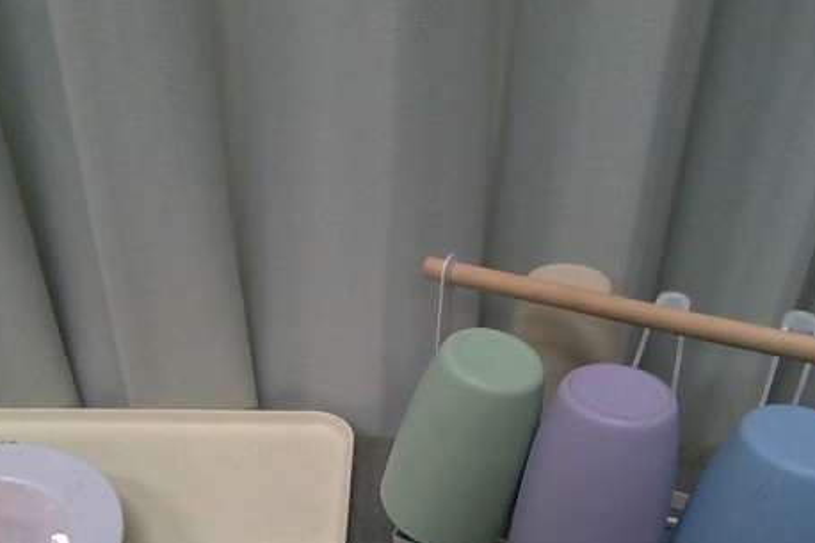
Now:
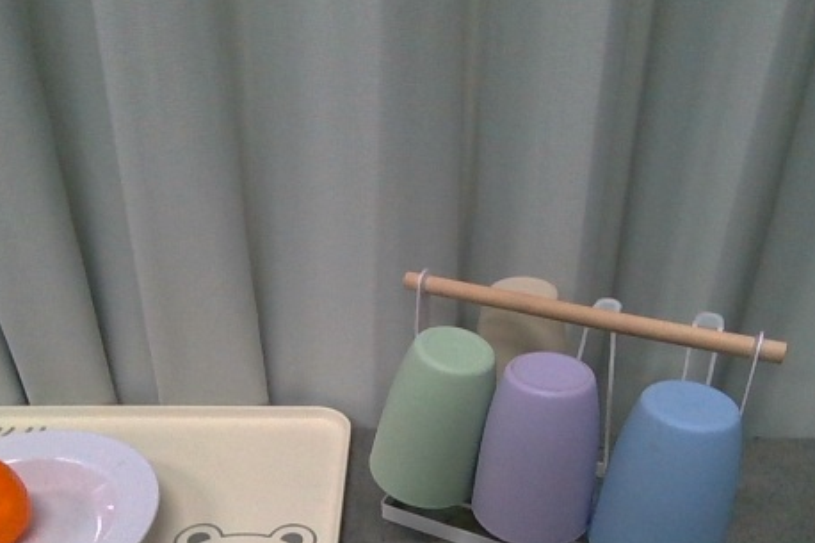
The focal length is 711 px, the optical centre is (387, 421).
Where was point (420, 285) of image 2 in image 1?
[445, 274]
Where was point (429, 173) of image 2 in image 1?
[453, 136]
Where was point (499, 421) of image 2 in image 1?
[551, 452]
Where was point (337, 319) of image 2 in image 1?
[338, 311]
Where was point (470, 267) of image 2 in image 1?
[496, 251]
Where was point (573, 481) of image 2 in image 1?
[644, 529]
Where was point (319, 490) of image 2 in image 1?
[317, 516]
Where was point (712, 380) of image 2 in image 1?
[807, 395]
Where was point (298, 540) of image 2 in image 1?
out of view
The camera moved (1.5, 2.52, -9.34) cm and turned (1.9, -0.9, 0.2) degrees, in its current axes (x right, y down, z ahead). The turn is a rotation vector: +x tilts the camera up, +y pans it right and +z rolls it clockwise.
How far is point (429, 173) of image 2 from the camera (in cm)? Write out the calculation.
Match in image 1: (453, 136)
Lens distortion: small
Without the rotation = (453, 136) rotated by (-1.9, 0.9, -0.2) degrees = (462, 162)
Disparity in x = 462 − 429 = 33 px
Pixels from centre = 462 − 387 = 75 px
Depth = (focal length × move right − pixels from centre × move ahead) ÷ disparity = (711 × 1.5 − 75 × (-9.34)) ÷ 33 = (1066.5 − (-700.5)) ÷ 33 = 1767 ÷ 33 = 53.5 cm
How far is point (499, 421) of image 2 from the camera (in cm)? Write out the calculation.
Match in image 1: (551, 452)
Lens distortion: small
Without the rotation = (551, 452) rotated by (-1.9, 0.9, -0.2) degrees = (563, 475)
Disparity in x = 563 − 499 = 64 px
Pixels from centre = 563 − 387 = 176 px
Depth = (focal length × move right − pixels from centre × move ahead) ÷ disparity = (711 × 1.5 − 176 × (-9.34)) ÷ 64 = (1066.5 − (-1643.84)) ÷ 64 = 2710.34 ÷ 64 = 42.3 cm
